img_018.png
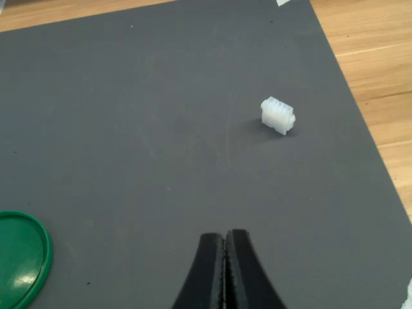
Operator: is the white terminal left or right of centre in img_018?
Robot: right
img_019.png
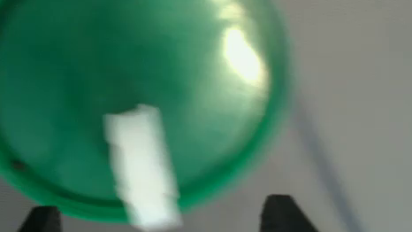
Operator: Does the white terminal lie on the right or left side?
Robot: left
